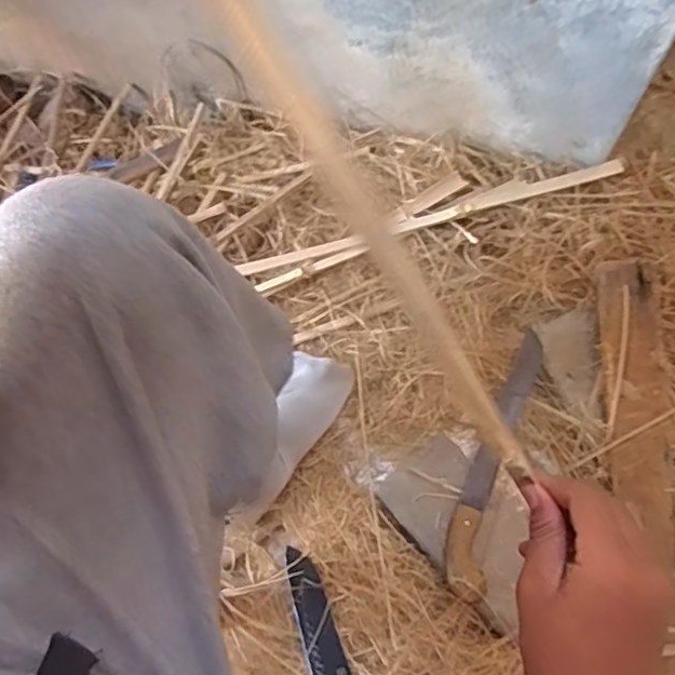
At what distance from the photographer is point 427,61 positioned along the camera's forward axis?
77.8cm

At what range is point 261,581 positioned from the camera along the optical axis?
69.9 centimetres

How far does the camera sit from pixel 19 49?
0.942 meters

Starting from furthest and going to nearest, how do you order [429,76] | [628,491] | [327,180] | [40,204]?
[327,180], [429,76], [628,491], [40,204]

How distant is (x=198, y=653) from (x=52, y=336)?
21.7 cm

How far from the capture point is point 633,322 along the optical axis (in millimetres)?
723

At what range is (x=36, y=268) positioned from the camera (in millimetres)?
335

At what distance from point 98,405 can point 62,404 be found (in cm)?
1.8

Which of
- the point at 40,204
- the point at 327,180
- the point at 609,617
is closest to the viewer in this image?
the point at 609,617

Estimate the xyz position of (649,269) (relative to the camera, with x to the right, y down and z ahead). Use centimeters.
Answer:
(36.1, -7.7, 73.5)

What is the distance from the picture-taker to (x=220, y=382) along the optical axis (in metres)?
0.402

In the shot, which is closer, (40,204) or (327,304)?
(40,204)

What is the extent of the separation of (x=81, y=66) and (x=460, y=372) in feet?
2.236

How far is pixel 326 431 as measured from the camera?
30.90 inches

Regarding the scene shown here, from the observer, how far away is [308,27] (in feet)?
2.572

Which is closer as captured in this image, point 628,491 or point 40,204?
point 40,204

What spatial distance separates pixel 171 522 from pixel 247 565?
376 mm

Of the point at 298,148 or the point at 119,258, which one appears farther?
the point at 298,148

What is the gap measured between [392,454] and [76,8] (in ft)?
2.272

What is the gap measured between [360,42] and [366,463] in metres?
0.501

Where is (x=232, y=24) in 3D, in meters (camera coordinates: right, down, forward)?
(-0.126, -0.378, 0.806)

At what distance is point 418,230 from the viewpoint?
834 mm

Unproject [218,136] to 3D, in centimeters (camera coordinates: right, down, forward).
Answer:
(-16.5, -27.9, 92.6)
